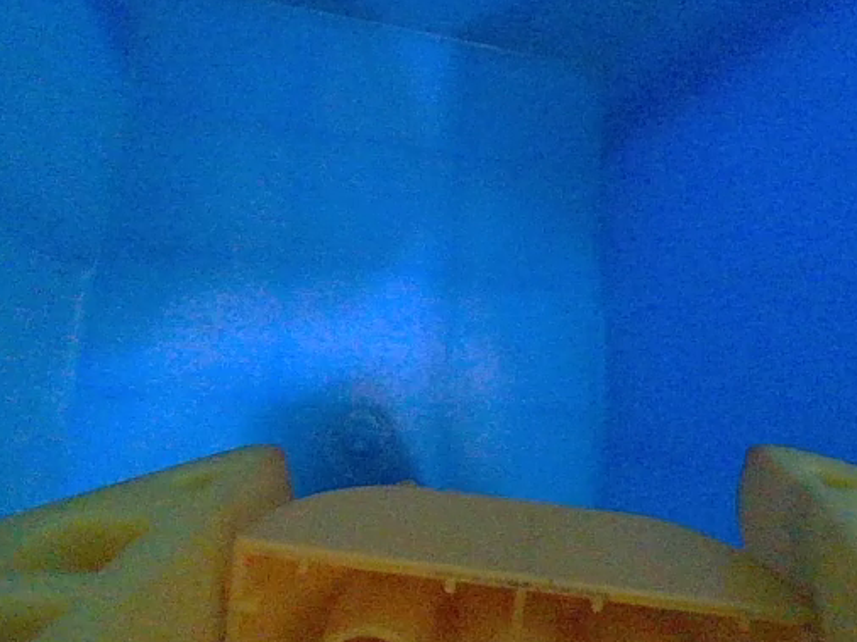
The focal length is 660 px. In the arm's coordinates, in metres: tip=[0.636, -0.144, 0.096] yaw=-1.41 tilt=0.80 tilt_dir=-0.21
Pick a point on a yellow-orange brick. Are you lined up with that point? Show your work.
Yellow-orange brick: pixel (490, 566)
Where the gripper would land if lowered vertically: (510, 481)
Gap right in the picture ≈ -0.012 m
Gap up in the picture ≈ -0.005 m
Picture right, in the arm's axes = (cos(yaw), sin(yaw)) = (cos(-1.41), sin(-1.41)) = (0.160, -0.987)
Picture up, in the arm's axes = (-sin(yaw), cos(yaw)) = (0.987, 0.160)
Move = gap right × picture right + gap up × picture up = -0.012 × (0.160, -0.987) + (-0.005) × (0.987, 0.160) = (-0.007, 0.011) m
Goal = tip + move = (0.636, -0.144) + (-0.007, 0.011) = (0.629, -0.133) m
Distance to move = √((-0.007)² + 0.011²) = 0.013 m
Lined up (within 0.02 m)? 0.013 < 0.02, so yes
